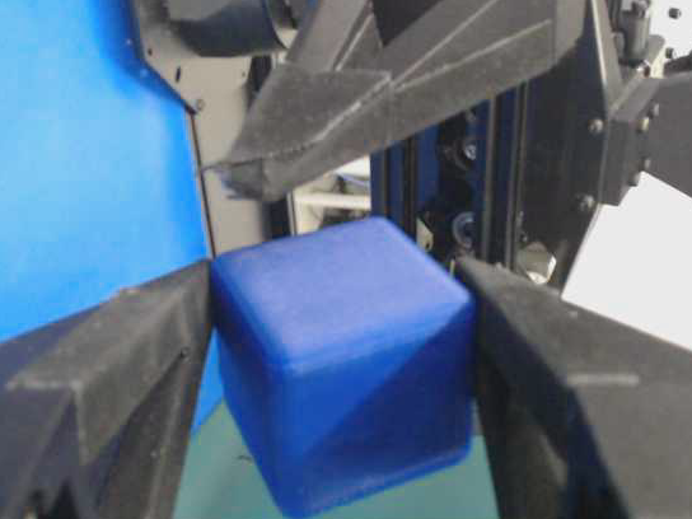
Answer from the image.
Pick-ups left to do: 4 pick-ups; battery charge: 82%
Operator: Tell me the distance between the camera and the blue block at column 344, row 358. [centimetres] No need to be exact.
Robot: 13 cm
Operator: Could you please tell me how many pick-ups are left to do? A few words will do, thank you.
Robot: 4 pick-ups
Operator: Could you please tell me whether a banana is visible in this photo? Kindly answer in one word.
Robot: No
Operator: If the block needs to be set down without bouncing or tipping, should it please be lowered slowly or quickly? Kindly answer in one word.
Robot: Slowly
Operator: Judging from the image, how far is the blue block at column 344, row 358 from point column 237, row 372, in centimetres? No need to be exact.
Robot: 3 cm
Operator: Please report the distance between the lens and point column 622, row 124. [centimetres] No need to be exact.
Robot: 22 cm
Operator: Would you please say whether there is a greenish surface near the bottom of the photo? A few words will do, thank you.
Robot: Yes, there is.
Operator: How far is point column 237, row 372 from me, looking through this camera, in centimetres? No need to be exact.
Robot: 15 cm
